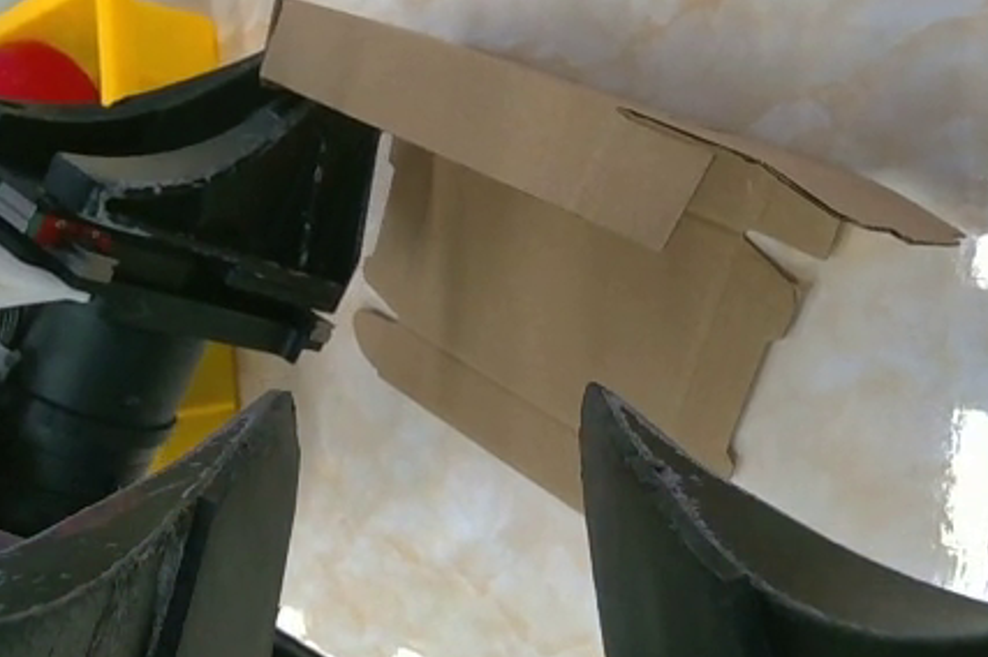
Q1. To blur out the part of the yellow tray near (135, 45) for privacy, which half of the image can stay sharp, right or left?
A1. Right.

Q2. The yellow tray near (135, 45) would linger in the frame longest under a pan in which direction, right or left?
A2. Left.

